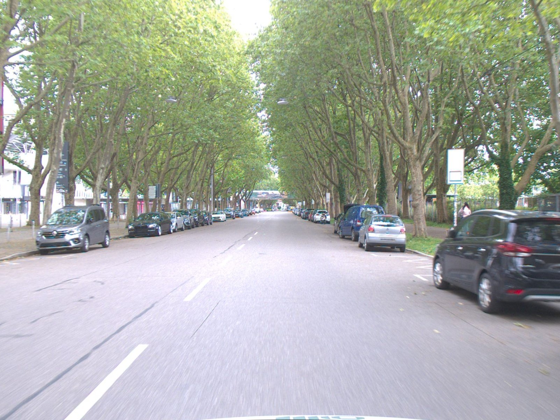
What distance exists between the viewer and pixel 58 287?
38.0 ft

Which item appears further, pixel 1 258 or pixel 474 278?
pixel 1 258

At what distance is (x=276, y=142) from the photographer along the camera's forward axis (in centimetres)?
7710

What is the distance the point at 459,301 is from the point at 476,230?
4.14 ft

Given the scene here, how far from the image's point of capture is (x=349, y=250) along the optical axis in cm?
2303

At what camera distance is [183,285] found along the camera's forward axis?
1132cm

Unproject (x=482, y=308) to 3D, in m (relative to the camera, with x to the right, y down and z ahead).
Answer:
(3.31, 1.54, 9.17)

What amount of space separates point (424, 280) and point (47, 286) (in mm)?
8253

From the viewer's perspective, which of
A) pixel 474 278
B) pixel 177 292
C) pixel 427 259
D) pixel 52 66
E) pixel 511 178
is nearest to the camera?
pixel 474 278

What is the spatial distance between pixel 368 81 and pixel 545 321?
21.7m

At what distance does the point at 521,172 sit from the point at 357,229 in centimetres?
1742

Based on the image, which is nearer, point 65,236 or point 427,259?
point 427,259

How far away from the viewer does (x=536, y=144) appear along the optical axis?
141 feet

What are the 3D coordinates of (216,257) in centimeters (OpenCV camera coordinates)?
(-206, 147, 1827)

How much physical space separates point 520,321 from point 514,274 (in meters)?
0.67

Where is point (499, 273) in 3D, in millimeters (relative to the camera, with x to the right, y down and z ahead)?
(3390, 942, 8665)

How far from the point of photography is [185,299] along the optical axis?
9.50 m

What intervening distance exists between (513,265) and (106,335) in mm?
5906

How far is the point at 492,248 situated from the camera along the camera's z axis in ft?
29.0

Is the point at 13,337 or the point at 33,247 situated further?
the point at 33,247

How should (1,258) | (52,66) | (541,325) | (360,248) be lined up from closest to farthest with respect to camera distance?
(541,325) → (1,258) → (52,66) → (360,248)

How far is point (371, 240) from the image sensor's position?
22.4m

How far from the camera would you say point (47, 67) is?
2049 centimetres
